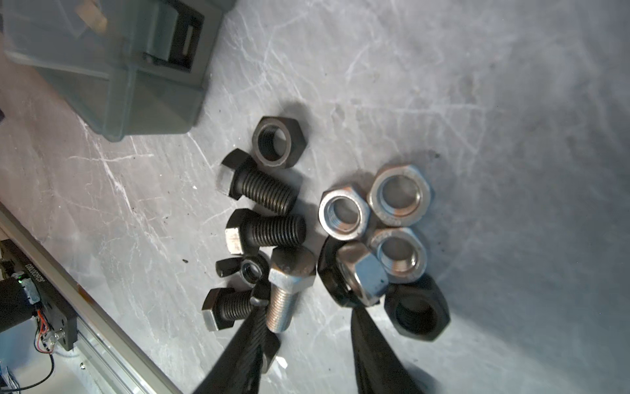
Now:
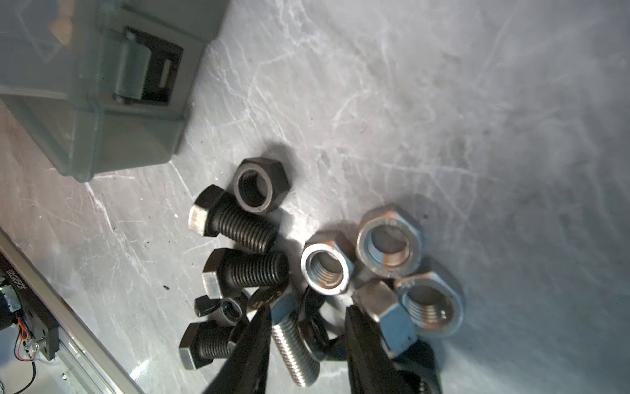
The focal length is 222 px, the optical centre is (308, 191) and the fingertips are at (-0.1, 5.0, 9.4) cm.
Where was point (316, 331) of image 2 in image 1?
[336, 277]
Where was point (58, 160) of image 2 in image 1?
[92, 121]
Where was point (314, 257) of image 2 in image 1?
[332, 206]
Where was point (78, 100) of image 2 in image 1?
[113, 59]
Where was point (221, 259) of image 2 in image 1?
[243, 219]
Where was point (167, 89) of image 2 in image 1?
[189, 56]
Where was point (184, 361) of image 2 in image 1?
[207, 322]
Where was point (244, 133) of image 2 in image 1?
[261, 97]
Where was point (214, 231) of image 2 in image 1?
[238, 194]
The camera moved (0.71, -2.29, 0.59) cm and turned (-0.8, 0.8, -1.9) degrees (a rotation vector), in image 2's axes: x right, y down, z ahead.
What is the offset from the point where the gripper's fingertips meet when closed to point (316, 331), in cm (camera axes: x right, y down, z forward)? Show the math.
Same point in image 1: (336, 277)
Lens distortion: small
Corrected for the turn = (336, 277) rotated by (0.8, -0.8, 1.9) degrees = (330, 274)
Shift in y = 274 - 331 = -57 px
Pixels from centre = 274 - 191 = 83 px
Depth = (focal length * move down - pixels from centre * move ahead) / shift = (222 * (-2.29) - 83 * 0.59) / (-57) = (-508.38 - 48.97) / (-57) = -557.35 / (-57) = 9.8 cm
Right of the camera: about 0.4 cm
Down from the camera: about 5.8 cm
Offset = (right, down, depth) - fingertips = (0.4, 5.8, 9.8) - (-0.1, 5.0, 9.4) = (0.5, 0.8, 0.4) cm
Would closing now pinch that exact spot? yes
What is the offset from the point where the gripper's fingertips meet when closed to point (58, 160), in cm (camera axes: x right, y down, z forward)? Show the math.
Same point in image 1: (92, 121)
Lens distortion: small
Corrected for the turn = (92, 121) rotated by (0.8, -0.8, 1.9) degrees = (87, 109)
Shift in y = 109 - 160 = -51 px
Pixels from centre = 109 - 191 = -82 px
Depth = (focal length * move down - pixels from centre * move ahead) / shift = (222 * (-2.29) - (-82) * 0.59) / (-51) = (-508.38 - (-48.38)) / (-51) = -460 / (-51) = 9.0 cm
Right of the camera = (x - centre x) * depth / focal length = (58 - 308) * 9.0 / 222 = -10.1 cm
Down from the camera = (y - centre y) * depth / focal length = (160 - 191) * 9.0 / 222 = -1.3 cm
Offset = (right, down, depth) - fingertips = (-10.1, -1.3, 9.0) - (-0.1, 5.0, 9.4) = (-10.0, -6.3, -0.4) cm
Would closing now pinch that exact spot? no
